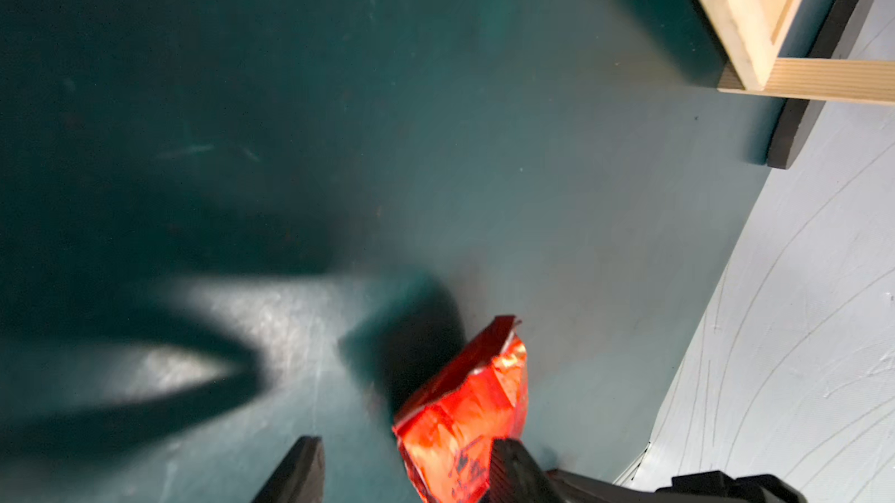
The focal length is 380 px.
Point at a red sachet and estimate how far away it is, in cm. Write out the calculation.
Pixel: (469, 409)
Edge pixels: (413, 484), (526, 355)
Apparent size = √((526 − 413)² + (484 − 355)²) = 171 px
Real size ≈ 5.7 cm
Distance = focal length × real size ÷ apparent size = 380 × 5.7 ÷ 171 = 12.7 cm
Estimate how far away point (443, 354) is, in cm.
14.9
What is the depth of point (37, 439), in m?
0.071
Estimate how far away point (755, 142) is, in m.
0.379
